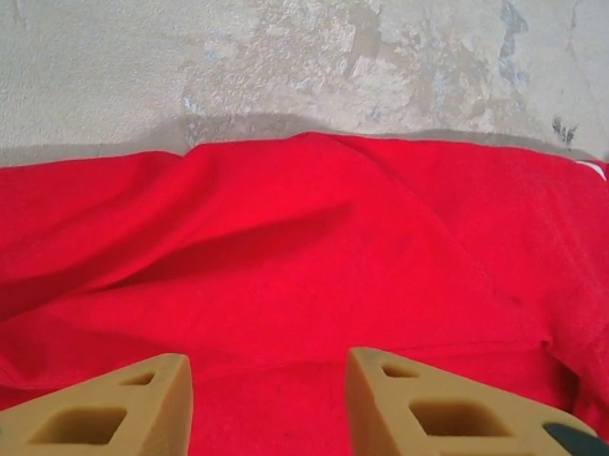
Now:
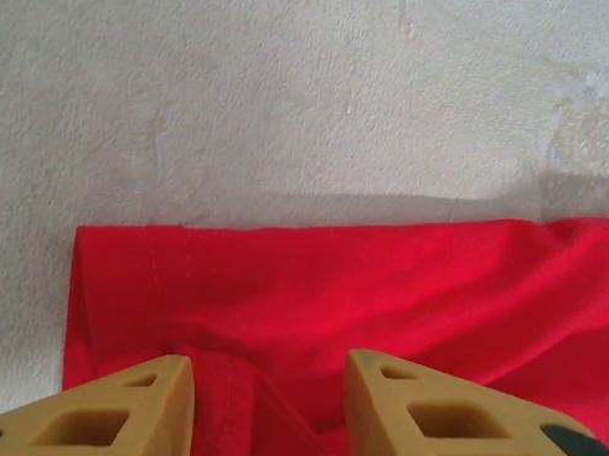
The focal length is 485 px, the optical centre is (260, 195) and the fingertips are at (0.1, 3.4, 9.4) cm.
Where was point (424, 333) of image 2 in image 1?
[73, 242]
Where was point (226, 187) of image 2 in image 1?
out of view
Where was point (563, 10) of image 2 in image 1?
out of view
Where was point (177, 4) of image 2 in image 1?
out of view
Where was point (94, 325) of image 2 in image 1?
out of view
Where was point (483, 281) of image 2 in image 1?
[118, 199]
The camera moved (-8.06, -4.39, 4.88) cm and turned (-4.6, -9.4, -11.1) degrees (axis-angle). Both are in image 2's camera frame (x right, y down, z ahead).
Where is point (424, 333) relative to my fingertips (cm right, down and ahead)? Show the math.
In image 1: (73, 242)
Lens distortion: small
With the camera's turn undone = (73, 242) rotated by (4.6, 9.4, 11.1) degrees = (158, 174)
Disparity in x = 158 − 424 = -266 px
Pixels from centre = 158 − 260 = -102 px
Depth = (focal length × move right − pixels from centre × move ahead) ÷ disparity = (485 × (-8.06) − (-102) × 4.88) ÷ (-266) = (-3909.1 − (-497.76)) ÷ (-266) = -3411.34 ÷ (-266) = 12.8 cm
Right of the camera = (x − centre x) × depth ÷ focal length = (424 − 260) × 12.8 ÷ 485 = 4.3 cm
Down from the camera = (y − centre y) × depth ÷ focal length = (333 − 195) × 12.8 ÷ 485 = 3.6 cm
From the fingertips = (right, down, depth) − fingertips = (4.3, 3.6, 12.8) − (0.1, 3.4, 9.4) = (4.2, 0.2, 3.4) cm
If I closed now, would that point be between the fingertips? no
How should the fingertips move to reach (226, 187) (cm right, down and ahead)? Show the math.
In image 1: out of view, so can't triangulate
Estimated depth ≈ 11.4 cm
Right of the camera = (x − centre x) × depth ÷ focal length = (226 − 260) × 11.4 ÷ 485 = -0.8 cm
Down from the camera = (y − centre y) × depth ÷ focal length = (187 − 195) × 11.4 ÷ 485 = -0.2 cm
From the fingertips = (right, down, depth) − fingertips = (-0.8, -0.2, 11.4) − (0.1, 3.4, 9.4) = (-0.9, -3.6, 2.0) cm
If I closed now, would that point be between the fingertips? no
